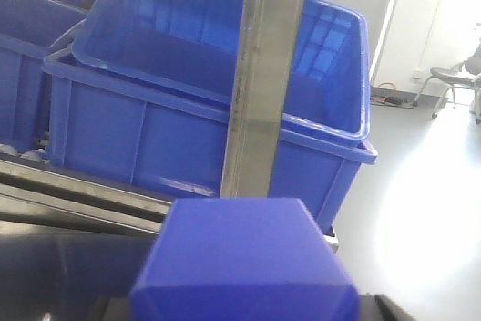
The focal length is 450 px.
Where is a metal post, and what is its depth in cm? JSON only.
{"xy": [271, 22], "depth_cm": 49.2}
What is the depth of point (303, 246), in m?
0.088
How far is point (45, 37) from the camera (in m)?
0.839
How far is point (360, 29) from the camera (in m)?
0.786
